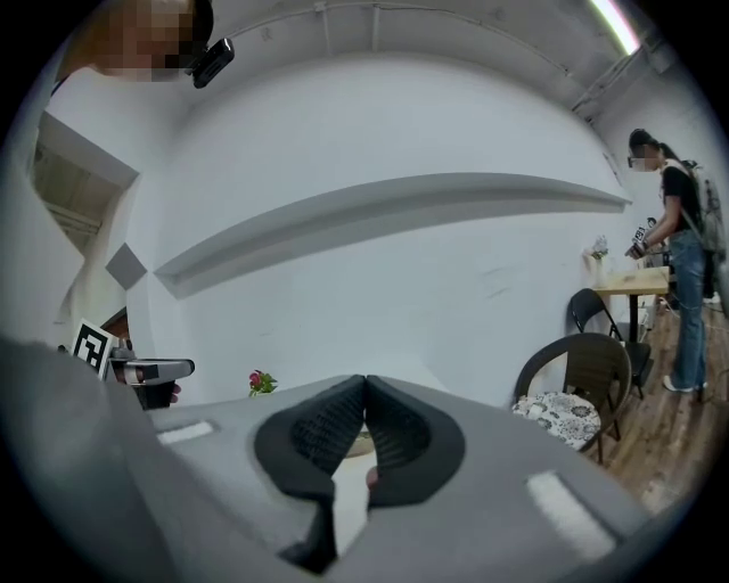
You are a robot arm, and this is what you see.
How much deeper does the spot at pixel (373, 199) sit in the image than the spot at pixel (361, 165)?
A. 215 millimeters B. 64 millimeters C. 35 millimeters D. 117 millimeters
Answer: D
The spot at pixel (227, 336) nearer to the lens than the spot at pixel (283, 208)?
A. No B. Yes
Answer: A
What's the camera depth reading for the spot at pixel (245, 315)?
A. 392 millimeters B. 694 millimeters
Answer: B
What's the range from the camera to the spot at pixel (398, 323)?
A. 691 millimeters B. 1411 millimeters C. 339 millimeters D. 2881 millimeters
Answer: A
